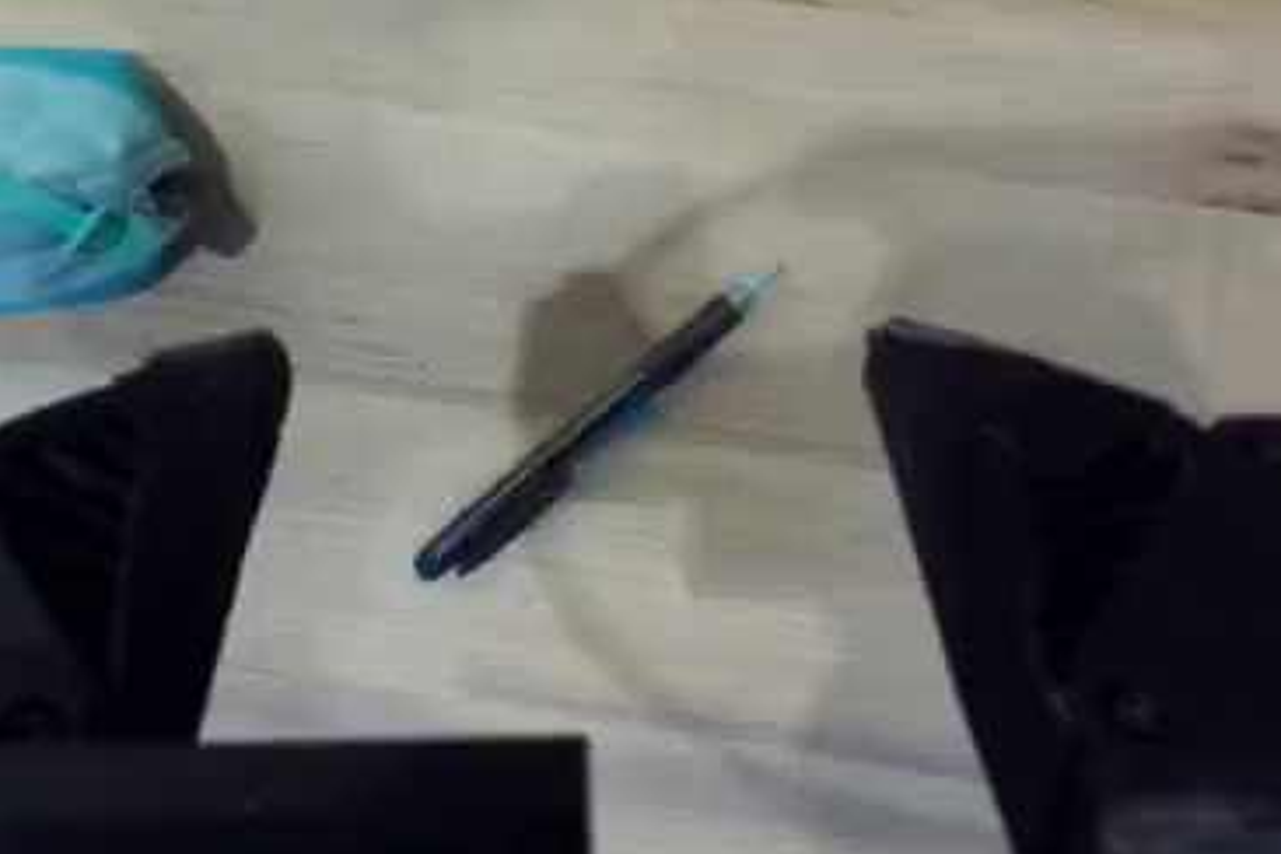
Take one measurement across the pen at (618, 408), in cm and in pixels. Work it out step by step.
True size ≈ 14.6 cm
Opposite edges: (426, 579), (782, 264)
Size in pixels = √((782 - 426)² + (579 - 264)²) = 475 px
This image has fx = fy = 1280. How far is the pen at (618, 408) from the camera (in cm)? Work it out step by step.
Distance = focal length · true size / size in pixels = 1280 · 14.6 / 475 = 39.3 cm
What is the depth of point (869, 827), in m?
0.389
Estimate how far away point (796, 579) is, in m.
0.391
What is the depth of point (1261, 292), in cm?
37.4
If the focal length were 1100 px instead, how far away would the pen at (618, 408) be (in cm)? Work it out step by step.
Distance = focal length · true size / size in pixels = 1100 · 14.6 / 475 = 33.8 cm
